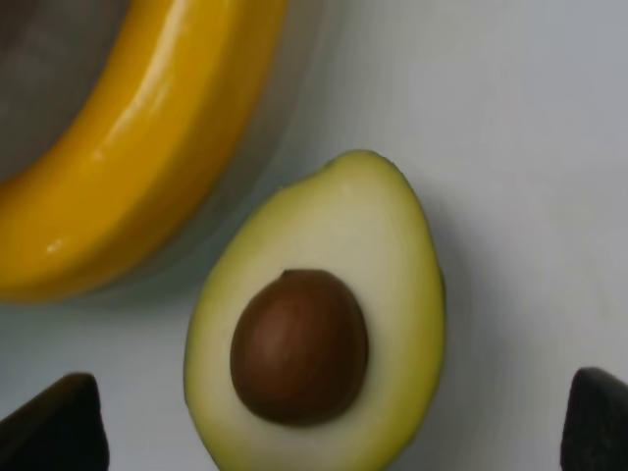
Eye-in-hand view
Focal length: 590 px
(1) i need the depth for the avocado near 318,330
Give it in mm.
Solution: 127 millimeters, roughly.
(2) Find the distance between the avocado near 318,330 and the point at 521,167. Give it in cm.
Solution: Straight line: 8.1 centimeters.
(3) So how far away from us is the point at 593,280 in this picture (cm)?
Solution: Roughly 17.1 centimeters.
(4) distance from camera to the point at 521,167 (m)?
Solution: It's 0.168 meters away.
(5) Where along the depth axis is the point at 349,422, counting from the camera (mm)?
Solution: 137 millimeters from the camera.
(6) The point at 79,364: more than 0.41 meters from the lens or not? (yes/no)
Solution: No.
